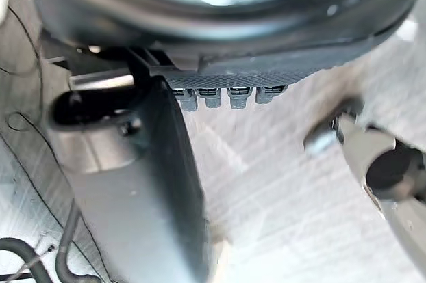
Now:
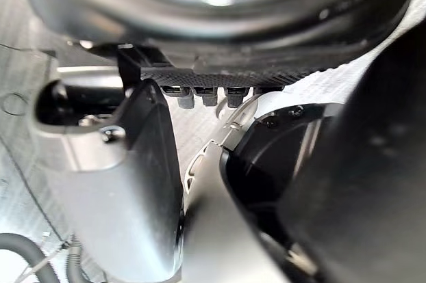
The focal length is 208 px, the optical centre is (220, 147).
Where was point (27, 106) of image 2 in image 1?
[28, 123]
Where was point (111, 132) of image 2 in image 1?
moved
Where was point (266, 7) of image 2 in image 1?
moved
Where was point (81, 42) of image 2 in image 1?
moved
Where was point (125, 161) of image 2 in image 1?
moved
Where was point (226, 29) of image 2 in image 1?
moved
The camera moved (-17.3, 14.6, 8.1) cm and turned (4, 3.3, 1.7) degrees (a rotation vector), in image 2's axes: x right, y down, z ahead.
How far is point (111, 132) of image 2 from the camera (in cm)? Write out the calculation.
In image 1: it moved, so can't triangulate
Depth ≈ 4.5 cm
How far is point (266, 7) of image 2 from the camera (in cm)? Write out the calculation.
In image 1: it moved, so can't triangulate
Depth ≈ 4.2 cm
